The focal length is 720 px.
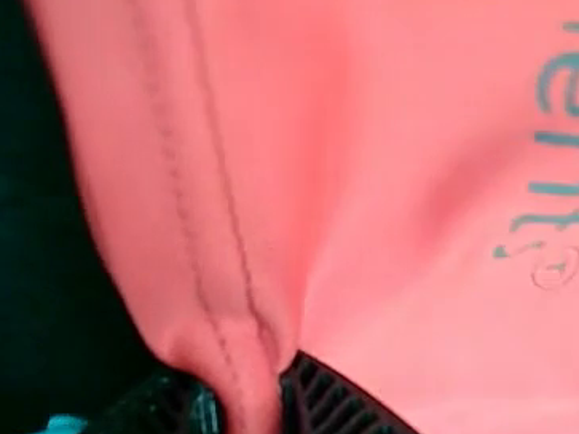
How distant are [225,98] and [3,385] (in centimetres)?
8.3

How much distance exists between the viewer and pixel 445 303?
15.6cm

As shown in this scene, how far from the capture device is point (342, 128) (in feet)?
0.46

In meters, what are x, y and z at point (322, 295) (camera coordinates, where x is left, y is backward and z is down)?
(-0.007, -0.147, 0.016)

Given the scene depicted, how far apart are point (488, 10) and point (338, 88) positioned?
32 millimetres

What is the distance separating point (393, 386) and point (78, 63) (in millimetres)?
93

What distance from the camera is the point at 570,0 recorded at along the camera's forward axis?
0.14 meters

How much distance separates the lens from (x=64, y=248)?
0.497 ft

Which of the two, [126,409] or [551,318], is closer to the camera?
[126,409]

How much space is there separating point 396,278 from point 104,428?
0.07 meters

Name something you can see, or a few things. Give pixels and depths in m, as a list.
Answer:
- red shirt (426, 177): 0.147 m

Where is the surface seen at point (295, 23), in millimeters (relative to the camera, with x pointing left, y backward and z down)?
(-1, -133, -35)

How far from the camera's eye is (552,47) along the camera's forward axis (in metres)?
0.14

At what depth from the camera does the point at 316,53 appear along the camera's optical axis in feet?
0.45

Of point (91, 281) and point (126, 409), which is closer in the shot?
point (126, 409)

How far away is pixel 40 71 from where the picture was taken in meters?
0.14

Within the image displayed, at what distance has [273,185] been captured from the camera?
0.448 feet
